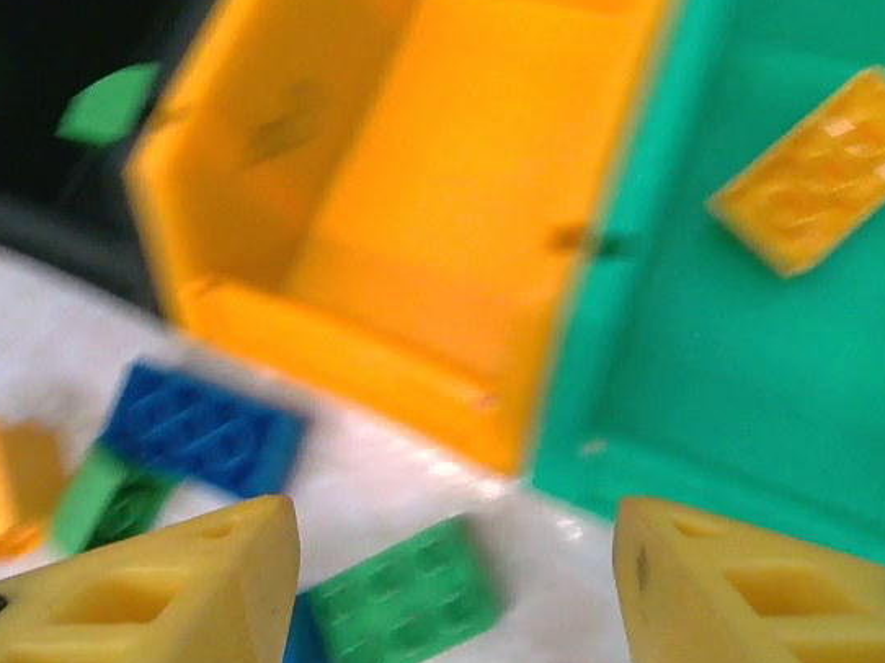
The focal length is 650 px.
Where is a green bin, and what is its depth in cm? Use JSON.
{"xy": [712, 378], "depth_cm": 19.8}
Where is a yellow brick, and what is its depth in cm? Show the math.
Pixel: (838, 170)
Endpoints: (799, 126), (875, 209)
Size in the image = √((875 - 799)² + (209 - 126)²) = 113 px
True size ≈ 3.2 cm
Depth = focal length · true size / size in the image = 650 · 3.2 / 113 = 18.4 cm
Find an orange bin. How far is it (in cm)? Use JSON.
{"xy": [453, 167], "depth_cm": 23.8}
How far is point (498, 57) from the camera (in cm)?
24.7
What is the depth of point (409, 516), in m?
0.210
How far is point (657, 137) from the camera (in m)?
0.143
